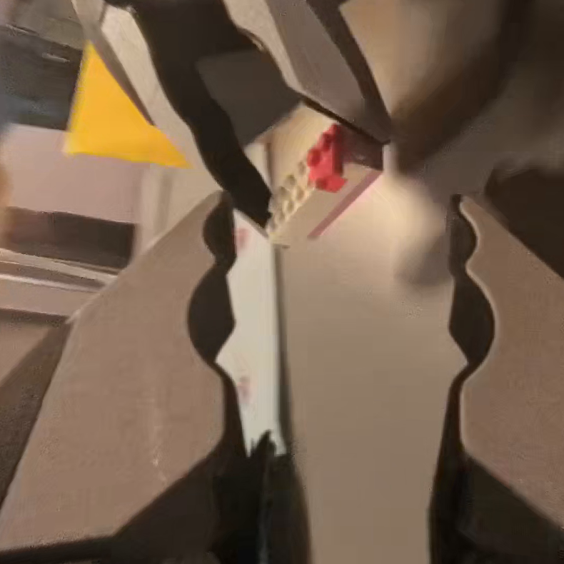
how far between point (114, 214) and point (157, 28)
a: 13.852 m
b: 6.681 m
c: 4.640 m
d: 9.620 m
c
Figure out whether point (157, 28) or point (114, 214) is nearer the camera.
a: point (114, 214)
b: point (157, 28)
b
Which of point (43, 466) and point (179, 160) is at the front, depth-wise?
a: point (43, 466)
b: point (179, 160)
a
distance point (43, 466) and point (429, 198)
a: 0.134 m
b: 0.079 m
a
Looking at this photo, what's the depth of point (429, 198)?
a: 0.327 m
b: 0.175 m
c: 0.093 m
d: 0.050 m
b
